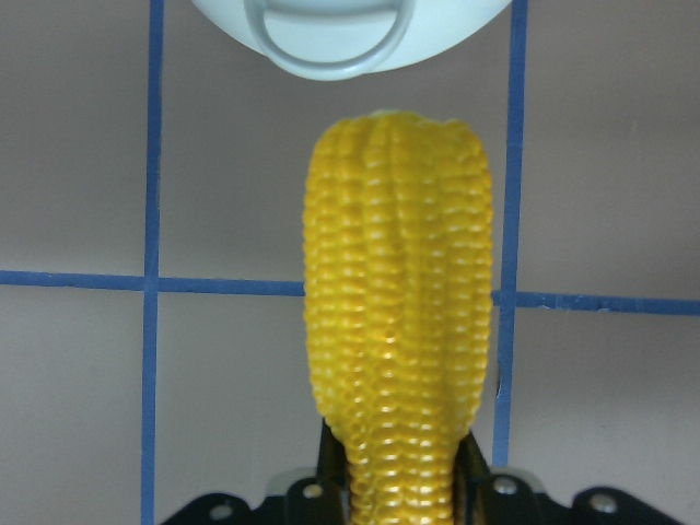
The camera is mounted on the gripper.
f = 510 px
For this image, determine the depth of point (477,24).
A) 11 in
B) 22 in
A)
closest to cam between point (563,248) and point (418,462)?
A) point (563,248)
B) point (418,462)
B)
I'd like the distance from the camera to point (586,428).
A) 9 in
B) 13 in
B)
How far does point (49,349) lie from the point of view of this shot?
A) 7 in
B) 10 in
C) 14 in
D) 20 in
C)
Estimate the camera's range to point (131,56).
A) 13 in
B) 7 in
A)
